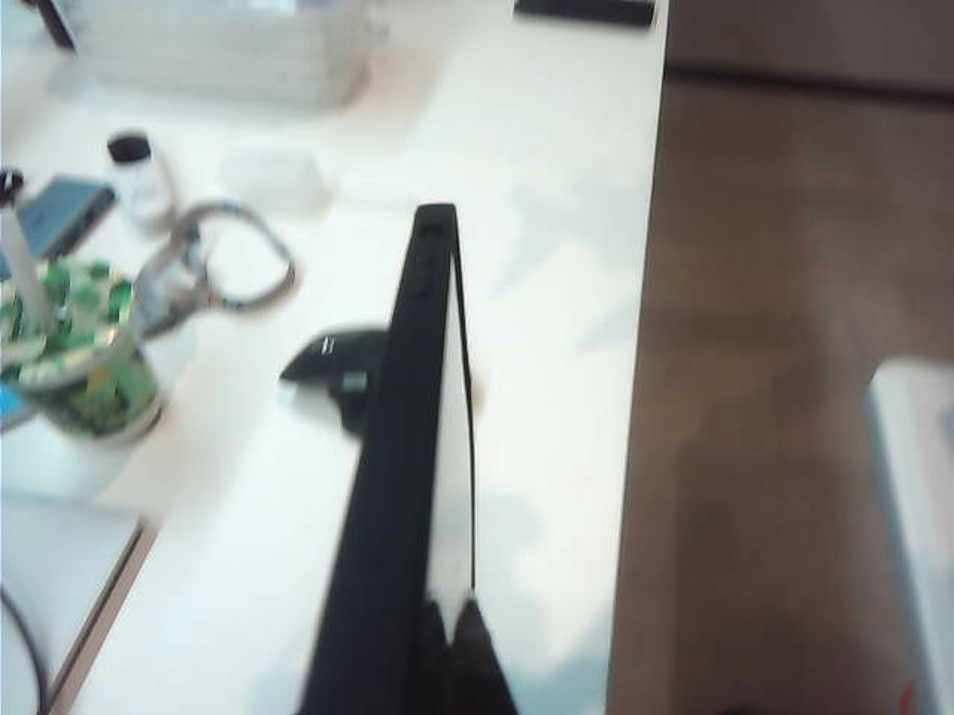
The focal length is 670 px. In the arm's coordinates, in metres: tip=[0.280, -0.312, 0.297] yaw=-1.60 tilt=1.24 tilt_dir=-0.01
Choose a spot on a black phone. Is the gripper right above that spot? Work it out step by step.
Black phone: pixel (412, 462)
Spot straight below the gripper: (423, 629)
Offset right in the image: about 0.000 m
Offset up in the image: about 0.012 m
Image right, in the arm's axes = (cos(yaw), sin(yaw)) = (cos(-1.60), sin(-1.60)) = (-0.029, -1.000)
Image up, in the arm's axes = (-sin(yaw), cos(yaw)) = (1.000, -0.029)
Move = offset right * image right + offset up * image up = 0.000 * (-0.029, -1.000) + 0.012 * (1.000, -0.029) = (0.012, 0.000) m
Target = tip + move = (0.280, -0.312) + (0.012, 0.000) = (0.292, -0.312) m
Distance to move = sqrt(0.012^2 + 0.000^2) = 0.012 m
Lined up (within 0.02 m)? 0.012 < 0.02, so yes
